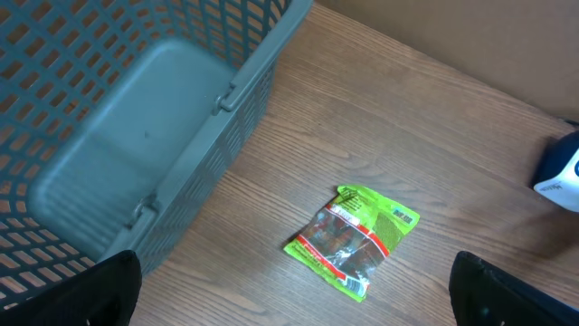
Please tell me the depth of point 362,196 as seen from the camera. about 18in
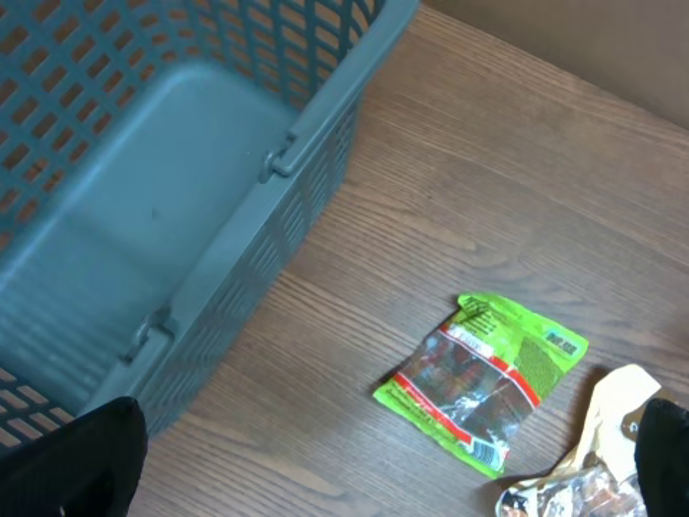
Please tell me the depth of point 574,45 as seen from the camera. about 21in
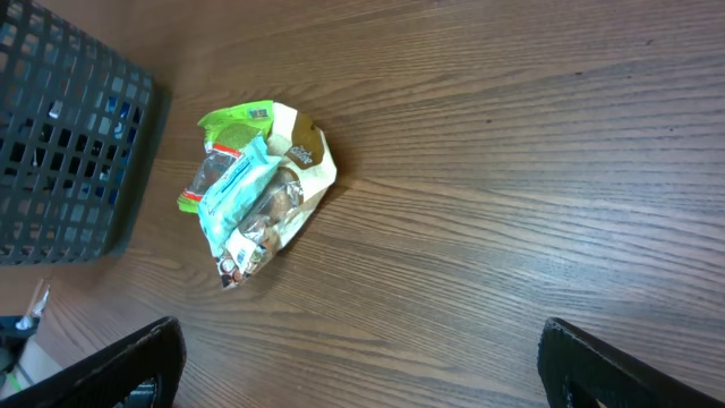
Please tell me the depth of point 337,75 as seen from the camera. about 19in
